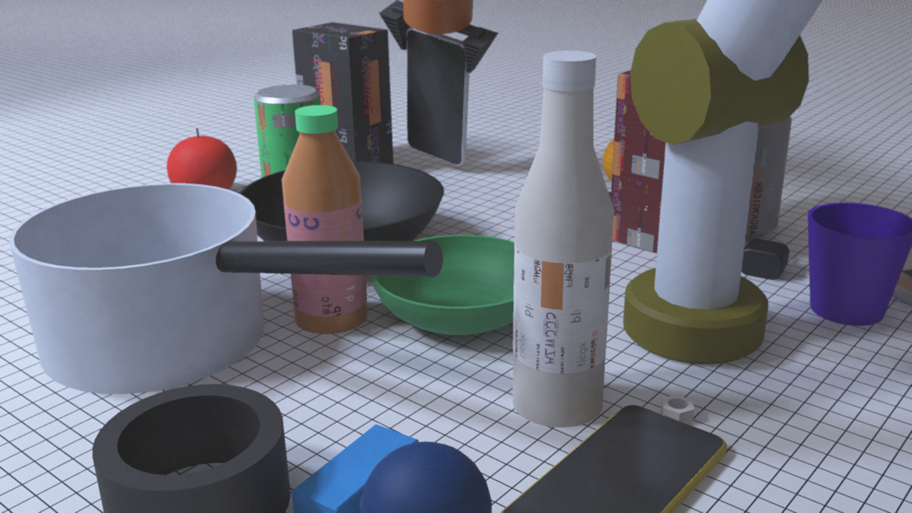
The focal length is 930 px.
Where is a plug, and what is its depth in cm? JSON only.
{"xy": [764, 258], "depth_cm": 78.5}
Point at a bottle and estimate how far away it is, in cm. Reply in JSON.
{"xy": [323, 216], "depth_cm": 67.3}
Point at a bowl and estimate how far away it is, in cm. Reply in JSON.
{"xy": [457, 284], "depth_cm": 77.3}
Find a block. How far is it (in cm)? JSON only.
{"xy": [347, 474], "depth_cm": 51.8}
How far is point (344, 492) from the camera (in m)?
0.503
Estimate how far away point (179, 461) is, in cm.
55.5
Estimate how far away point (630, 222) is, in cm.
85.3
